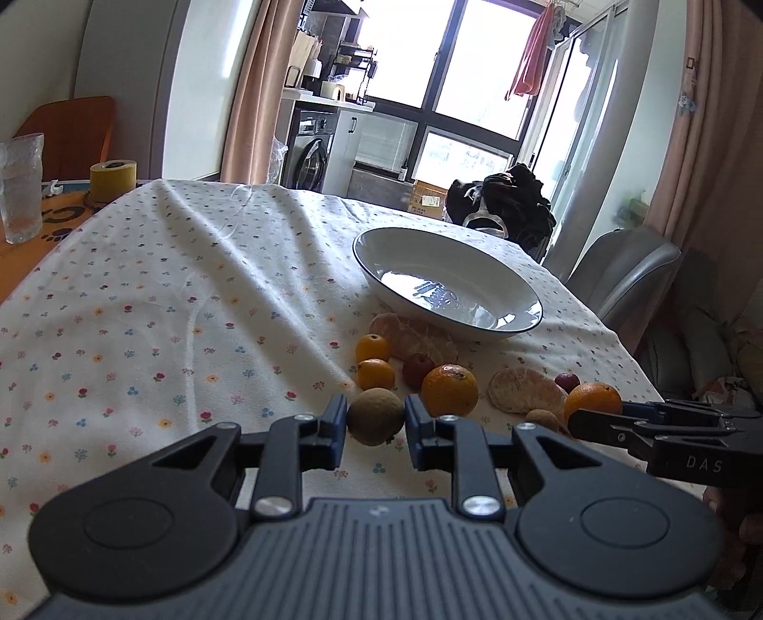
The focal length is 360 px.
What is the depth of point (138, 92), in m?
0.705
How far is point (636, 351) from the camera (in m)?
1.196
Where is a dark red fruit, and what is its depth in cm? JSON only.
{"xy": [417, 366], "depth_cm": 25.3}
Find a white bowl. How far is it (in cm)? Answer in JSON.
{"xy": [441, 281], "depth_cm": 40.9}
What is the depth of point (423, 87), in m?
2.475
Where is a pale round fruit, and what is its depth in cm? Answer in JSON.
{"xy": [375, 414], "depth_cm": 13.0}
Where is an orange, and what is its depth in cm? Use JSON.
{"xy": [448, 388], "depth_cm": 22.4}
